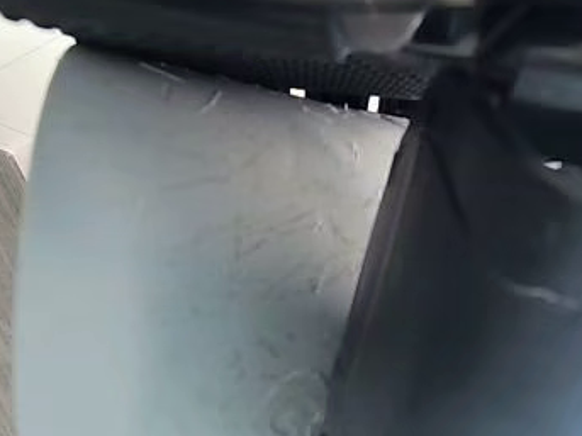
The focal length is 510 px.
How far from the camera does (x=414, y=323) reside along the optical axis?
0.061 meters

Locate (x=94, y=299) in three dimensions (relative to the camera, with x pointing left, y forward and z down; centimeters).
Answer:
(3.0, 8.2, 1.2)

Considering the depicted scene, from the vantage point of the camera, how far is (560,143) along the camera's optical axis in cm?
5.3

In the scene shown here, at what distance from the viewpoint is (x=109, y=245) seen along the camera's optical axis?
82 mm

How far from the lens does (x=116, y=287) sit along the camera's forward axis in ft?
0.271

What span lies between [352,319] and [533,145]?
3.7 centimetres

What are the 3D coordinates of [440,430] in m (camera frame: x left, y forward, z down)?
(-0.018, 0.061, 0.026)

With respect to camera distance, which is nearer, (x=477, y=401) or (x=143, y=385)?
(x=477, y=401)

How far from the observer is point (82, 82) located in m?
0.084

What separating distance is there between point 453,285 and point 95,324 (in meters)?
0.055

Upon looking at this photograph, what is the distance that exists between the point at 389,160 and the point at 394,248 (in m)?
0.032

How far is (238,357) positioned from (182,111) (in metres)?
0.041

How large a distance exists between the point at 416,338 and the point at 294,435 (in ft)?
0.118

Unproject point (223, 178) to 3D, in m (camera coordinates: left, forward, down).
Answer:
(0.011, 0.086, -0.006)

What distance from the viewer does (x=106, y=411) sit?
0.277 feet

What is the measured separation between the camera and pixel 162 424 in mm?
85

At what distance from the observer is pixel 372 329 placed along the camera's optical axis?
6.8cm

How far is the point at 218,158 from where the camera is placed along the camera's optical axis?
8.6cm

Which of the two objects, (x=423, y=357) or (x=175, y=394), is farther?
(x=175, y=394)

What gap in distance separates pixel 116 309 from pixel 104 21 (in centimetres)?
4.2
